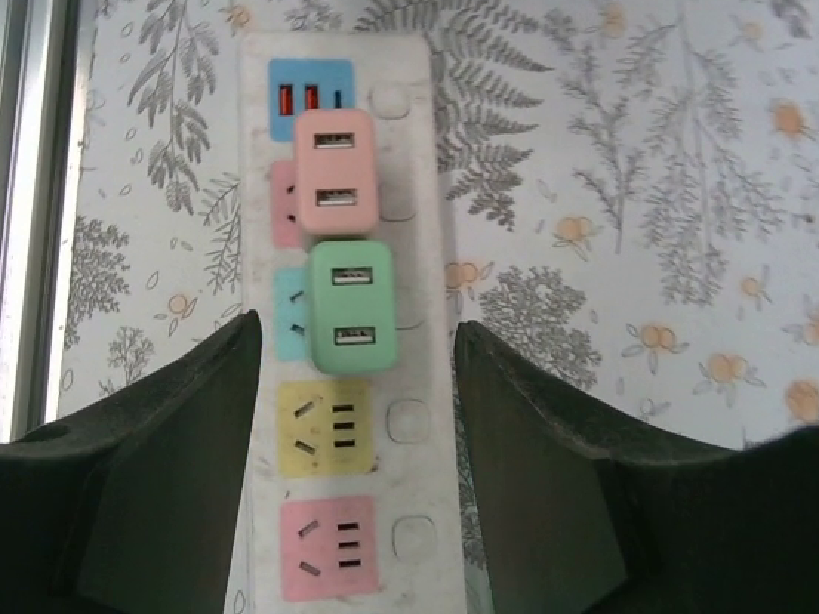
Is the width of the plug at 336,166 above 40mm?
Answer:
Nope.
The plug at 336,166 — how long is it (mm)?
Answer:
40
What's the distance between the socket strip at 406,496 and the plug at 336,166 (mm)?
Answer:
122
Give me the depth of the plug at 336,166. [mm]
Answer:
179
